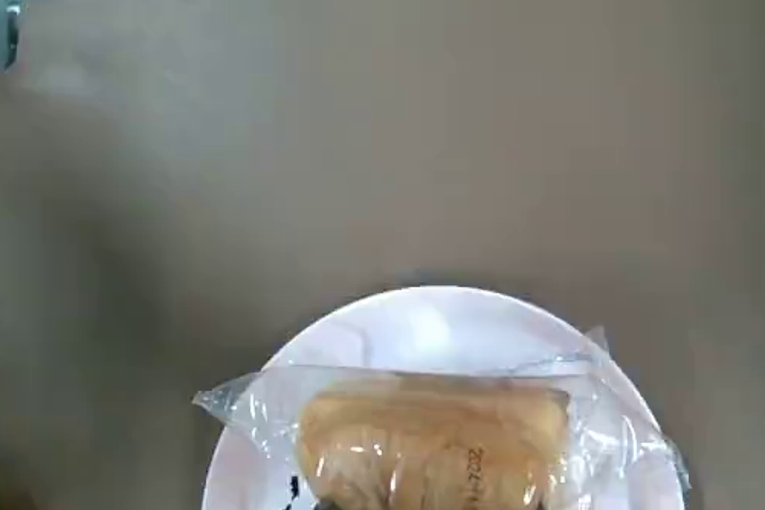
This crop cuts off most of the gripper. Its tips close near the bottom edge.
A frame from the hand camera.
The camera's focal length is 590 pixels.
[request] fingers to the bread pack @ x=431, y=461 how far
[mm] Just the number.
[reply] 14
